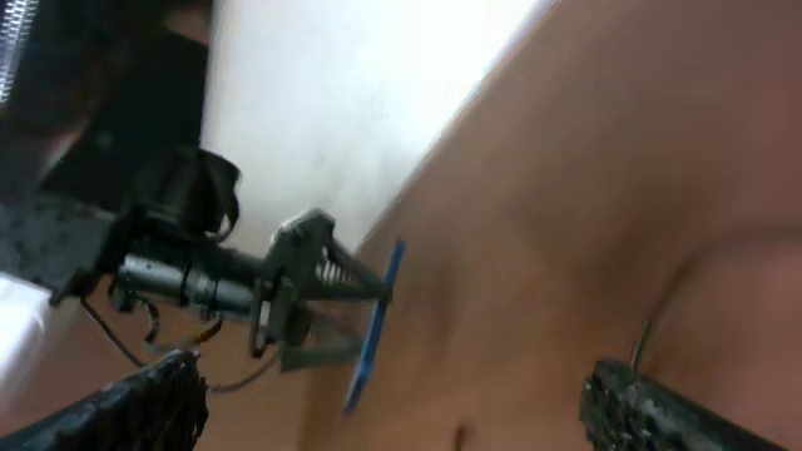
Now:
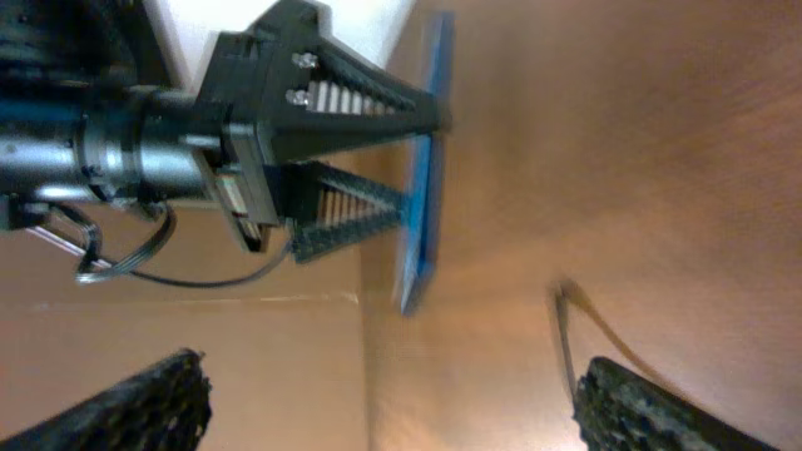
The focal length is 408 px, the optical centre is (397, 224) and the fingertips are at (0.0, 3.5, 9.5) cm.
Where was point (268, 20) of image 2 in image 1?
[306, 227]
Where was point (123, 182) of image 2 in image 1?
[201, 296]
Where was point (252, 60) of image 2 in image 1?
[296, 245]
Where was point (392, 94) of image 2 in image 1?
[363, 276]
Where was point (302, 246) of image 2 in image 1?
[288, 358]
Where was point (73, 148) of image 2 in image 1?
[182, 272]
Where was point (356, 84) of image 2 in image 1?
[345, 267]
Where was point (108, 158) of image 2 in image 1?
[199, 282]
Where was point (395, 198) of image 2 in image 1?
[353, 340]
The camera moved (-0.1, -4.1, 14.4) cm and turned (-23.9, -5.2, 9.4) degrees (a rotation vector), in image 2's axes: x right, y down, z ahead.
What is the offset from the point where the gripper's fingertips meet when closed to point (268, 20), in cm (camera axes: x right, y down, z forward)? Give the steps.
Match in image 1: (306, 227)
Lens distortion: small
Corrected for the turn = (306, 227) rotated by (23.9, 5.2, -9.4) degrees = (326, 62)
Shift in x = 326 − 268 = 58 px
Pixels from centre = 326 − 397 = -71 px
Depth = (focal length × move right − pixels from centre × move ahead) ÷ shift = (408 × (-0.1) − (-71) × 14.4) ÷ 58 = (-40.8 − (-1022.4)) ÷ 58 = 981.6 ÷ 58 = 16.9 cm
Right of the camera = (x − centre x) × depth ÷ focal length = (268 − 397) × 16.9 ÷ 408 = -5.3 cm
Down from the camera = (y − centre y) × depth ÷ focal length = (20 − 224) × 16.9 ÷ 408 = -8.4 cm
Offset = (right, down, depth) − fingertips = (-5.3, -8.4, 16.9) − (0.0, 3.5, 9.5) = (-5.3, -11.9, 7.4) cm
Between the fingers? no
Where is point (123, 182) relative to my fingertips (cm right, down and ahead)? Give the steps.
Match in image 1: (201, 296)
Lens distortion: small
Corrected for the turn = (201, 296) rotated by (23.9, 5.2, -9.4) degrees = (245, 152)
Shift in x = 245 − 123 = 122 px
Pixels from centre = 245 − 397 = -152 px
Depth = (focal length × move right − pixels from centre × move ahead) ÷ shift = (408 × (-0.1) − (-152) × 14.4) ÷ 122 = (-40.8 − (-2188.8)) ÷ 122 = 2148 ÷ 122 = 17.6 cm
Right of the camera ≈ -12.0 cm
Down from the camera ≈ -1.8 cm
Offset = (right, down, depth) − fingertips = (-12.0, -1.8, 17.6) − (0.0, 3.5, 9.5) = (-12.0, -5.3, 8.1) cm
Between the fingers? no
